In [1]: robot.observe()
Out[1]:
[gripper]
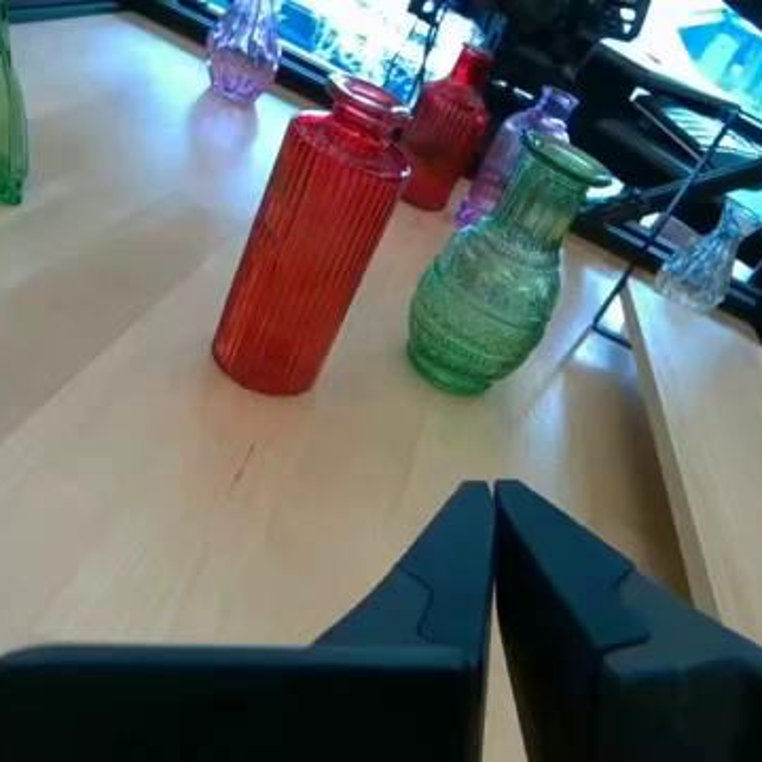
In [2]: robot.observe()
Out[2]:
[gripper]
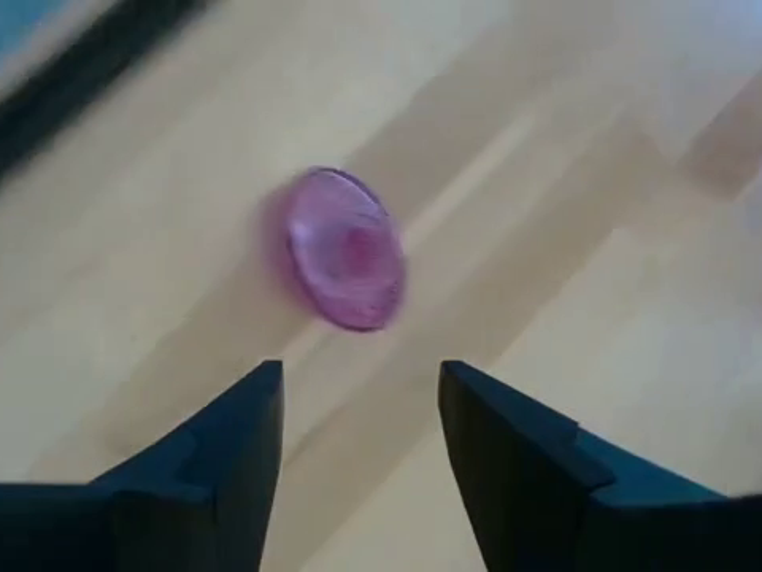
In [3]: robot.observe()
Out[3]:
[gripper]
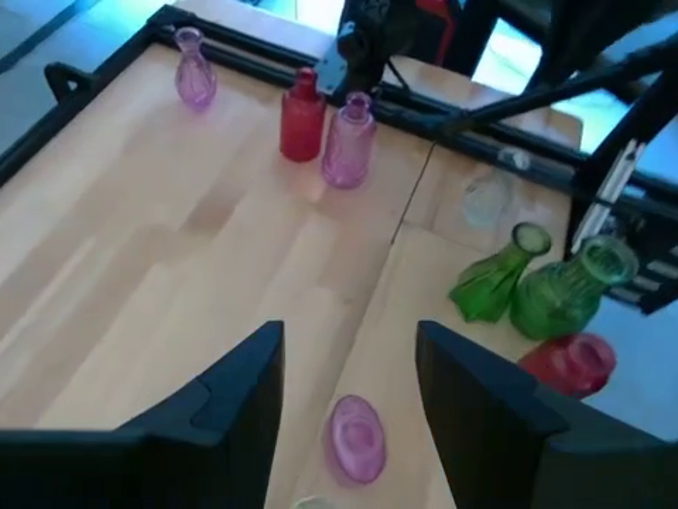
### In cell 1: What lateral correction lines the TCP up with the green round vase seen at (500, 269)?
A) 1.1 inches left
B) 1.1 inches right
B

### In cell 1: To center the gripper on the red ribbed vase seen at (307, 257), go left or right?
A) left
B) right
A

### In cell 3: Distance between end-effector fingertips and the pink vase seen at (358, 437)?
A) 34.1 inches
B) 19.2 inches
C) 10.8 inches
C

